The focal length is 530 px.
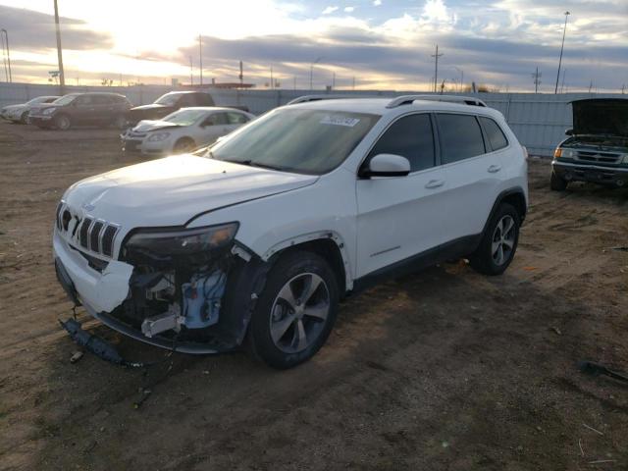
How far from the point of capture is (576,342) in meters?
4.37

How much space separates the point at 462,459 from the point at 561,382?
127 centimetres

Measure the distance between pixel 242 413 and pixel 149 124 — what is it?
42.5ft

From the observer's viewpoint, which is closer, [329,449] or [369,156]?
[329,449]

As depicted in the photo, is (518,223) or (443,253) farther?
(518,223)

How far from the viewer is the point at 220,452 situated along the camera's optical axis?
288 cm

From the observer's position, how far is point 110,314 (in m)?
3.25

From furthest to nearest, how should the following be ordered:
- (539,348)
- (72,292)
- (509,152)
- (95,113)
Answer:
(95,113), (509,152), (539,348), (72,292)

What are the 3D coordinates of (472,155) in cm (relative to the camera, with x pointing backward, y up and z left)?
(-522, 79, -157)

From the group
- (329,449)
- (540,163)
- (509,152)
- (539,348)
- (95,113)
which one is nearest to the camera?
(329,449)

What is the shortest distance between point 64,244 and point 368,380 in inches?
92.7

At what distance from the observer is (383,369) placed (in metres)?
3.83

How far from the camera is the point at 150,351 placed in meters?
3.87

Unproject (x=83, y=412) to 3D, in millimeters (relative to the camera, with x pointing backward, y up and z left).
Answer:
(-3172, -1063, 1381)

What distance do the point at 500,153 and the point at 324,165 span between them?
2.60 meters

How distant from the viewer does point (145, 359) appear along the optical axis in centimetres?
376

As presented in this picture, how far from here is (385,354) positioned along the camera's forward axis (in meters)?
4.04

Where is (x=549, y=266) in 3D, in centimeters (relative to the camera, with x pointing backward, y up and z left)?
(-642, -38, -285)

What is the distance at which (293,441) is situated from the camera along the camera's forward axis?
3000 millimetres

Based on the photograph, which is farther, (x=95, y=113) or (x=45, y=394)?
(x=95, y=113)

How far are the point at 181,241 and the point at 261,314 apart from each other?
70 cm

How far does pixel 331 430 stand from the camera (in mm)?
3104

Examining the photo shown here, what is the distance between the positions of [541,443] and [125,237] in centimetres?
268
